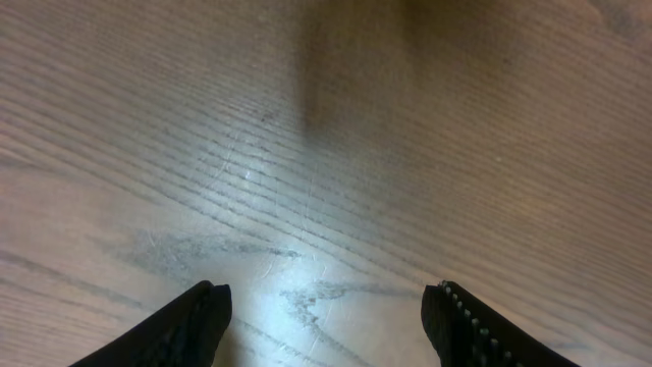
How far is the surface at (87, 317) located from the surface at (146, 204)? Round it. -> around 4 inches
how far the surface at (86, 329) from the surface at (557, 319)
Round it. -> around 13 inches
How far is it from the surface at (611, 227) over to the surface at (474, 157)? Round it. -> around 4 inches
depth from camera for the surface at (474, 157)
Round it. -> around 8 inches
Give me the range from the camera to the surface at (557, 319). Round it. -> around 9 inches
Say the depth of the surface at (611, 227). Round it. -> around 8 inches
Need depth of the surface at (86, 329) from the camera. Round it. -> around 9 inches
